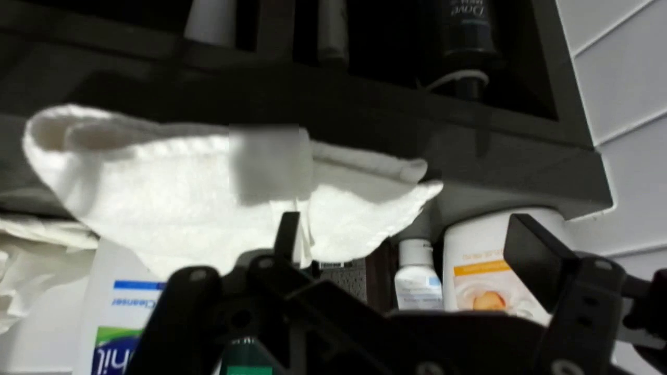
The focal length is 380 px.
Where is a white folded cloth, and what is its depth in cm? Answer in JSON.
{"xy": [176, 193], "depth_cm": 16.4}
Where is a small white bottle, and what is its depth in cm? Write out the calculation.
Location: (417, 281)
Endpoints: (394, 277), (435, 272)
Apparent span = sqrt((435 - 394)^2 + (277 - 272)^2) = 41 px
Real span ≈ 3.4 cm
Distance from the camera = focal length * real span / apparent span = 380 * 3.4 / 41 = 31.5 cm
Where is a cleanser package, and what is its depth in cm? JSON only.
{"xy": [122, 312], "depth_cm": 26.8}
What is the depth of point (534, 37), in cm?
28.7
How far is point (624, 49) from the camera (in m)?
0.256
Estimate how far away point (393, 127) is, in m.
0.208
